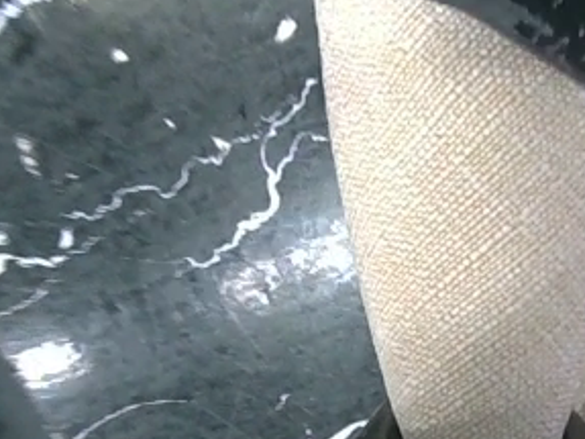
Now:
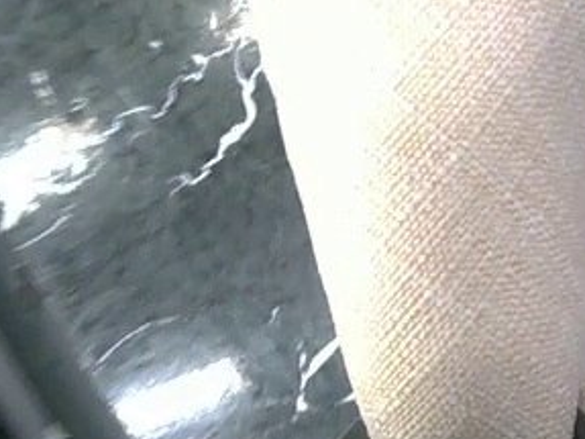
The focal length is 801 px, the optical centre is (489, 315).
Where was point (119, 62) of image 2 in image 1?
[124, 137]
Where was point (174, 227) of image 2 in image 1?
[175, 308]
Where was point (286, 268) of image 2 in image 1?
[301, 355]
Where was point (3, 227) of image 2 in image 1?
out of view
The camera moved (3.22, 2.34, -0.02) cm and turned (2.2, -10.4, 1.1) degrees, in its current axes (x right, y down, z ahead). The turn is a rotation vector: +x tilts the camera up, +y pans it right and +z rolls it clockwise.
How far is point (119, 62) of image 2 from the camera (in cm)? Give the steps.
Same point in image 1: (124, 137)
Lens distortion: small
Without the rotation = (124, 137) rotated by (-2.2, 10.4, -1.1) degrees = (287, 184)
Shift in x = 287 - 119 = 168 px
Pixels from centre = 287 - 489 = -202 px
Depth = (focal length * move right - pixels from centre * move ahead) / shift = (801 * 3.22 - (-202) * (-0.02)) / 168 = (2579.22 - 4.04) / 168 = 2575.18 / 168 = 15.3 cm
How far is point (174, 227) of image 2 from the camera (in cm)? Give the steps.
Same point in image 1: (175, 308)
Lens distortion: small
Without the rotation = (175, 308) rotated by (-2.2, 10.4, -1.1) degrees = (333, 343)
Shift in x = 333 - 174 = 159 px
Pixels from centre = 333 - 489 = -156 px
Depth = (focal length * move right - pixels from centre * move ahead) / shift = (801 * 3.22 - (-156) * (-0.02)) / 159 = (2579.22 - 3.12) / 159 = 2576.1 / 159 = 16.2 cm
